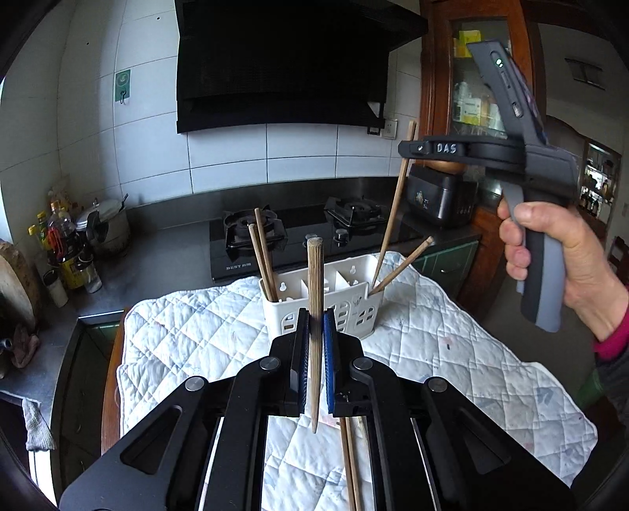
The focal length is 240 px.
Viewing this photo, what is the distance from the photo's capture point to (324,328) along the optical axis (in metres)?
0.11

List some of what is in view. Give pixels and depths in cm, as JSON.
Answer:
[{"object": "quilted cloth", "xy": [196, 334], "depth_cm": 40.8}, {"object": "white holder", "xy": [353, 310], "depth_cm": 36.5}, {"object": "chopstick", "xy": [315, 298], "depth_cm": 11.8}]

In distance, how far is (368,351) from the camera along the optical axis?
399 millimetres

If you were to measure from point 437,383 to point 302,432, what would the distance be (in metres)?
0.29

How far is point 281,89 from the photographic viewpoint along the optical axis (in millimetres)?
751

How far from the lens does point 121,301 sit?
48.6cm

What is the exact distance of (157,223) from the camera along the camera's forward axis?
2.791ft

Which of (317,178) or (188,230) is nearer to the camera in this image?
(188,230)

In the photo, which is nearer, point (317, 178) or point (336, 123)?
point (336, 123)

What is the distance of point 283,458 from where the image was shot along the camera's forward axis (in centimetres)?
23.1

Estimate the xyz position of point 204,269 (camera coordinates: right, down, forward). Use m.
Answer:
(-0.320, 0.044, 0.634)

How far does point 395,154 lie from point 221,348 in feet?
4.01

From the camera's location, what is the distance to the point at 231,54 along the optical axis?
1.983 ft

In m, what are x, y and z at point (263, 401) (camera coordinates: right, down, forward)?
(-0.017, 0.046, 0.065)

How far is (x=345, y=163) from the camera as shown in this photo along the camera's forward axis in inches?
43.51

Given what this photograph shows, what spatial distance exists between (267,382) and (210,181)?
3.267 ft

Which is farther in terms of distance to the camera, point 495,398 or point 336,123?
point 336,123

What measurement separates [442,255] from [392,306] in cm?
48.9
